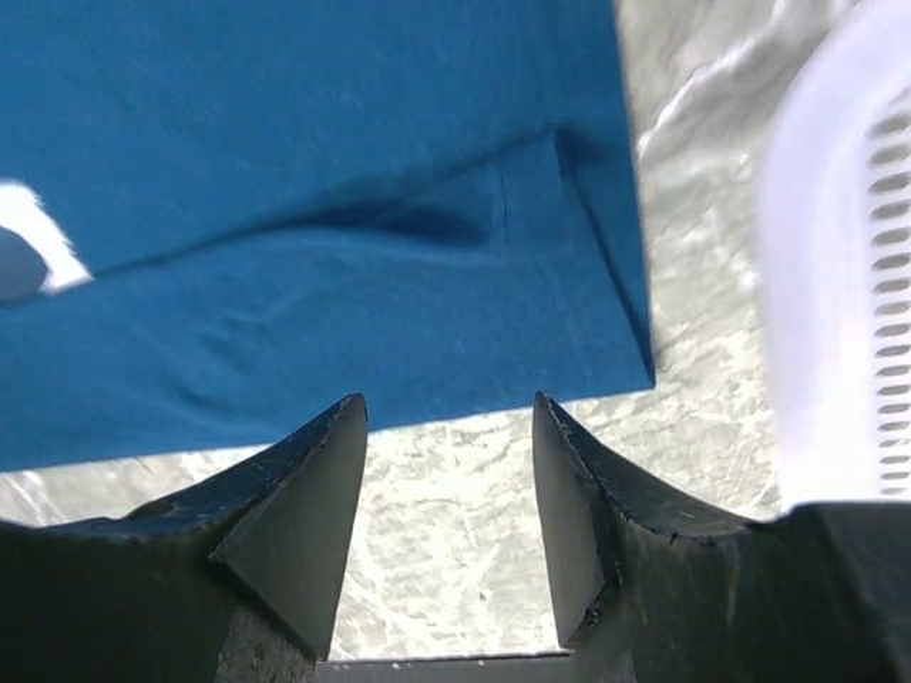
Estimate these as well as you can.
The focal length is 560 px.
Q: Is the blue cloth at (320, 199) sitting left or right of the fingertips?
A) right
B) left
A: B
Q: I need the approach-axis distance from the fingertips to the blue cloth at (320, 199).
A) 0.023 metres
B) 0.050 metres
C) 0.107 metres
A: C
